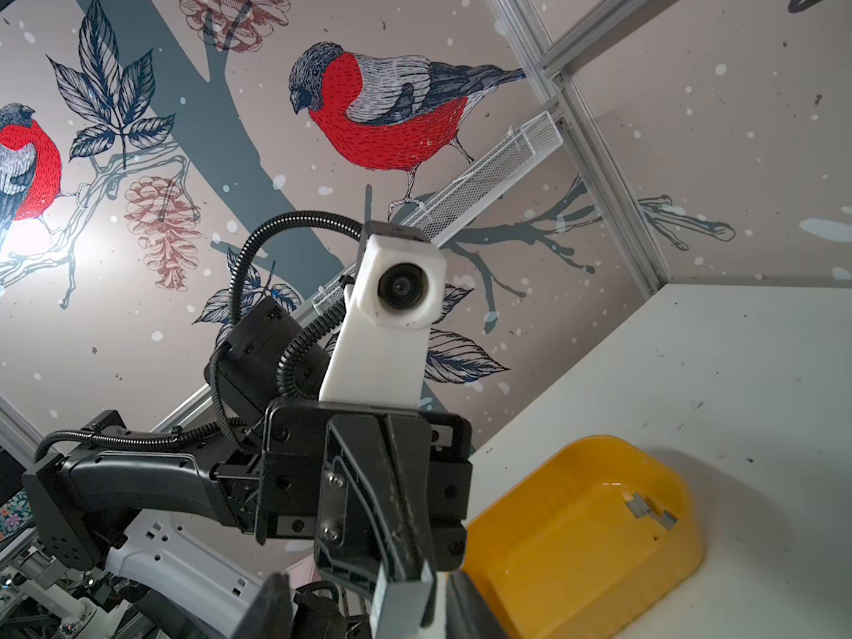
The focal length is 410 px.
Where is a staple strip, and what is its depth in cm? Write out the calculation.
Pixel: (401, 603)
Edges: (373, 594), (427, 606)
Size in pixels = sqrt((427 - 373)**2 + (606 - 594)**2) = 55 px
Real size ~ 1.5 cm
Depth = focal length * real size / size in pixels = 410 * 1.5 / 55 = 11.2 cm
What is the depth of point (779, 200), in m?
0.542
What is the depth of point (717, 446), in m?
0.450
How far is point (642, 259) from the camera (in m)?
0.774
